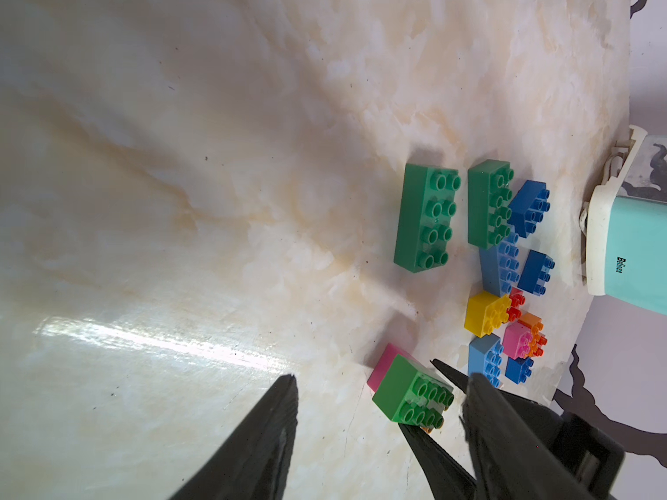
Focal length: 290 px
From the fingertips, the distance to the lego at 500,266 comes to 20.9 cm.
